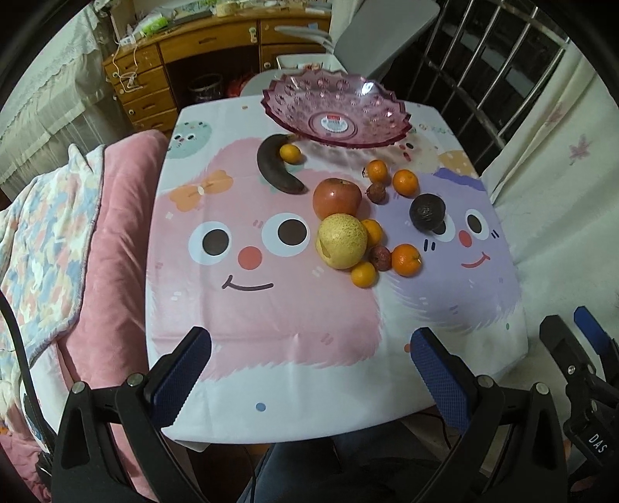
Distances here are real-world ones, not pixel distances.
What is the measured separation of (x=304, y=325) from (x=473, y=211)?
1.283 ft

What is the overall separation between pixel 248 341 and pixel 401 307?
0.213 metres

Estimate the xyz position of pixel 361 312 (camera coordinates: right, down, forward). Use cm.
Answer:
(7.2, 6.8, 31.0)

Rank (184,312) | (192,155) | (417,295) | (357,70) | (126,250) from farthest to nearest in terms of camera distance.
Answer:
(357,70) > (126,250) > (192,155) > (417,295) > (184,312)

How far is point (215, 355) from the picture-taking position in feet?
0.910

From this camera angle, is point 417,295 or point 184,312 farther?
point 417,295

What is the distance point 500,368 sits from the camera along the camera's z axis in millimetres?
290

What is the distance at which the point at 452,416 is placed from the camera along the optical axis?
0.205 ft

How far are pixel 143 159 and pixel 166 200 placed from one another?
1.235 ft

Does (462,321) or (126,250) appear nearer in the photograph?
(462,321)

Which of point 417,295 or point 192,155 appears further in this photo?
point 192,155

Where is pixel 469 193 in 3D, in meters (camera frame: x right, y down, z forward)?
(0.337, -0.145, 0.401)

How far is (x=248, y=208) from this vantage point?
346 mm

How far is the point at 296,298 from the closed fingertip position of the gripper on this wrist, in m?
0.181

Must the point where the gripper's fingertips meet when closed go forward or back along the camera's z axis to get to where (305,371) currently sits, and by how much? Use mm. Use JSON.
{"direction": "forward", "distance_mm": 150}

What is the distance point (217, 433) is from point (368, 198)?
1.363 feet

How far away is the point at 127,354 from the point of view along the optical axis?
0.398 meters

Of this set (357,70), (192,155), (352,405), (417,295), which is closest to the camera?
(352,405)

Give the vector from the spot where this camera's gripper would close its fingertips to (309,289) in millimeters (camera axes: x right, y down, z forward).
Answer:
(2, 1, 185)

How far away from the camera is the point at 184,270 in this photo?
1.014 feet

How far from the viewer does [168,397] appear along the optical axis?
0.067 metres

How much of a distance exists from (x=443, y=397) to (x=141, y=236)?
2.218ft

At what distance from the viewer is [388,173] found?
15.39 inches

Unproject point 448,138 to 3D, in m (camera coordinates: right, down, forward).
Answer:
(0.349, -0.307, 0.456)

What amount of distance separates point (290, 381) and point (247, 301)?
0.119 meters

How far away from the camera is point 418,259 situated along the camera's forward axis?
302mm

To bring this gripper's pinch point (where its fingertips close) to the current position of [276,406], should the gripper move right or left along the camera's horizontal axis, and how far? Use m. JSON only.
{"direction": "left", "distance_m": 0.041}
